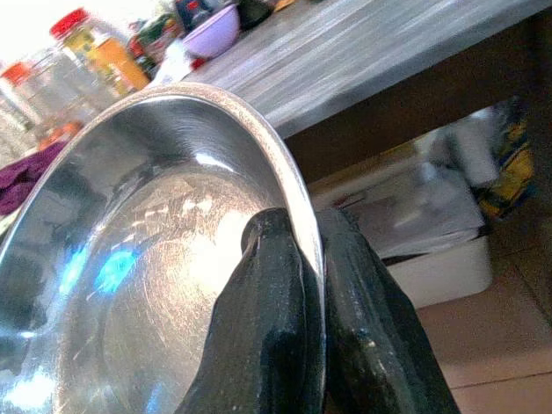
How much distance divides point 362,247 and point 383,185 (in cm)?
81.9

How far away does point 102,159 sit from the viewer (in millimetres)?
158

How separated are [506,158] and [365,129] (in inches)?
22.46

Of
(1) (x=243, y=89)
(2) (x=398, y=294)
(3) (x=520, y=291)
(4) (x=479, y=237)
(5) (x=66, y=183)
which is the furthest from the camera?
(3) (x=520, y=291)

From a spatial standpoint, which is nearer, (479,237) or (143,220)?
(143,220)

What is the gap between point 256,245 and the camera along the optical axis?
0.076m

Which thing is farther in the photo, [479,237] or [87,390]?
[479,237]

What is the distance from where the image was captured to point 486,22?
9.57 inches

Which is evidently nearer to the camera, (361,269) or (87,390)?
(361,269)

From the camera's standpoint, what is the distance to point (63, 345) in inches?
6.23

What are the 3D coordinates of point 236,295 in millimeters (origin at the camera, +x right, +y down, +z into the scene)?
(-7, 17, 66)

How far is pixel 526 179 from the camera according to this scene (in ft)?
2.376

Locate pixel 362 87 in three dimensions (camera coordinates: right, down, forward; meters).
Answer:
(0.068, -0.094, 0.276)

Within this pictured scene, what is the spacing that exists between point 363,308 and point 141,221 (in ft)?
0.415

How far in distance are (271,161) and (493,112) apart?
33.04 inches

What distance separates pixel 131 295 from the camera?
0.153 metres

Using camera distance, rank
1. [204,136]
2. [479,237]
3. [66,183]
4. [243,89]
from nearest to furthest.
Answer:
[204,136], [66,183], [243,89], [479,237]

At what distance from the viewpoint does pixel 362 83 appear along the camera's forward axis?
0.274m

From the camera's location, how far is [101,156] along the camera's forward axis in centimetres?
15.6

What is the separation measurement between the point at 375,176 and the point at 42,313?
80.9 centimetres

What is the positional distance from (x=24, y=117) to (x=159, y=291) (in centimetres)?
116.2

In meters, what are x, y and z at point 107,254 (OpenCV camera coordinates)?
(-0.079, 0.022, 0.166)

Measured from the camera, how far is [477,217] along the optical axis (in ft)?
2.197
